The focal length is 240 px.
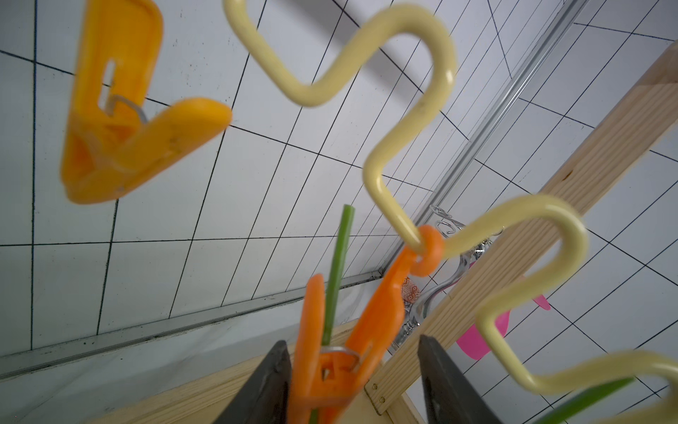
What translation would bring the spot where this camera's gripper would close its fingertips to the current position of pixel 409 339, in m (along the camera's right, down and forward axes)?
(0.095, 0.135, 0.275)

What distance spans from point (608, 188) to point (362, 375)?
31.3 cm

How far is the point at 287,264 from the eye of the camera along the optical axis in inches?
18.54

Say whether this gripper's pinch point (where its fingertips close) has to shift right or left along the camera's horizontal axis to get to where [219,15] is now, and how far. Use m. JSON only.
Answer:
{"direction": "left", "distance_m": 0.113}

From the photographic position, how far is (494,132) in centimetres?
61.5

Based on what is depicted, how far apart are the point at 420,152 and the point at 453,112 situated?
10.1 centimetres

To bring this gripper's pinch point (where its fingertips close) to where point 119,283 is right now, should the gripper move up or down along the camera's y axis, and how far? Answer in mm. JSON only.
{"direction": "down", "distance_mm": 29}

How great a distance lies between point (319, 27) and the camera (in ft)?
0.85

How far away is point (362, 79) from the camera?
1.077 feet

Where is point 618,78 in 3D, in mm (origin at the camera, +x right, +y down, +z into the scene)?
(538, -251, 472)

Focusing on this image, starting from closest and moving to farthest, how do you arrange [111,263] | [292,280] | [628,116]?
[628,116] → [111,263] → [292,280]

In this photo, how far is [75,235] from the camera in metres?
0.23

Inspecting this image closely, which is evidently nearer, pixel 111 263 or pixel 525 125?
pixel 111 263

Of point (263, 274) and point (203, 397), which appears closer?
point (203, 397)

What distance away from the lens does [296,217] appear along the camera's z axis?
16.19 inches

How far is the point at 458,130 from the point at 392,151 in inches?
22.13

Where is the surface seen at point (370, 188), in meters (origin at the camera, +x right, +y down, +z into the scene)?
(0.008, -0.008, 0.088)

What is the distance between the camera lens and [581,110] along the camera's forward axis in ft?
1.66

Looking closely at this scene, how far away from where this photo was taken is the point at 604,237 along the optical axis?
485 mm

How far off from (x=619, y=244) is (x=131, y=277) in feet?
2.71

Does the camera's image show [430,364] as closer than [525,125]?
Yes

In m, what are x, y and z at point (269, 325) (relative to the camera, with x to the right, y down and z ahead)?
(-0.141, 0.190, 0.427)

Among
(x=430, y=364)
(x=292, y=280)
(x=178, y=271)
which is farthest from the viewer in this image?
(x=292, y=280)

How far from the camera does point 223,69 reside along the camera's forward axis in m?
0.23

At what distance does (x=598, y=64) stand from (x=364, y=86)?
0.53 metres

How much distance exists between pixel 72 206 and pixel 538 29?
2.641 ft

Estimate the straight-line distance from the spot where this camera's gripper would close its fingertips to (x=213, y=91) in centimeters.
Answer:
25.4
